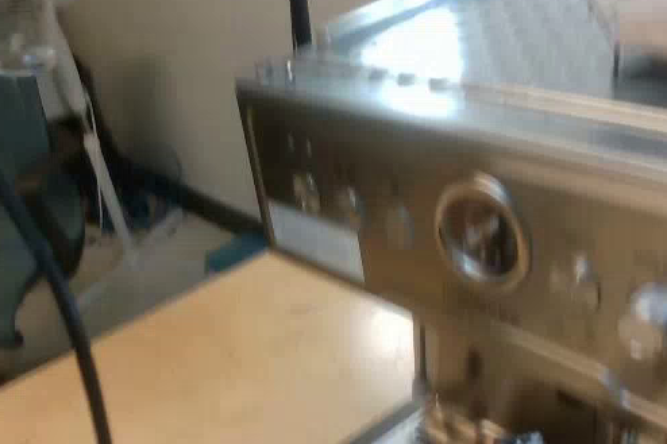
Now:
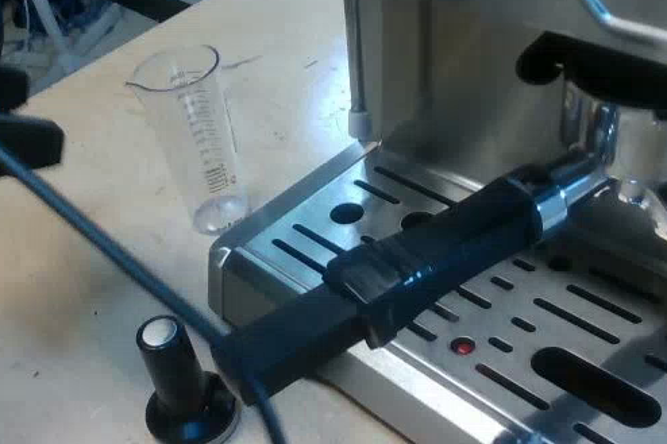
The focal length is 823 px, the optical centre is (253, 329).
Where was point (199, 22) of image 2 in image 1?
[272, 264]
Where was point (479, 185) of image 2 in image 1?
hidden
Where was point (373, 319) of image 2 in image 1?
out of view
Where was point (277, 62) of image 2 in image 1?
[341, 305]
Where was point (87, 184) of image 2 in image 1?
[176, 406]
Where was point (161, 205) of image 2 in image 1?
[242, 430]
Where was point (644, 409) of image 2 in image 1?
out of view
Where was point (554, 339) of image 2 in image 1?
out of view
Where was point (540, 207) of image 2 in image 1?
out of view
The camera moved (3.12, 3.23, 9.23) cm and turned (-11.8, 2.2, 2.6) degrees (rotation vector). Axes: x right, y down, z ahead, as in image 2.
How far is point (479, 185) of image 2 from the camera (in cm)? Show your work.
Same point in image 1: hidden, so can't triangulate
Depth ≈ 44.4 cm
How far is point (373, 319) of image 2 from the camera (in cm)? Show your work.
Same point in image 1: out of view, so can't triangulate
Depth ≈ 26.1 cm
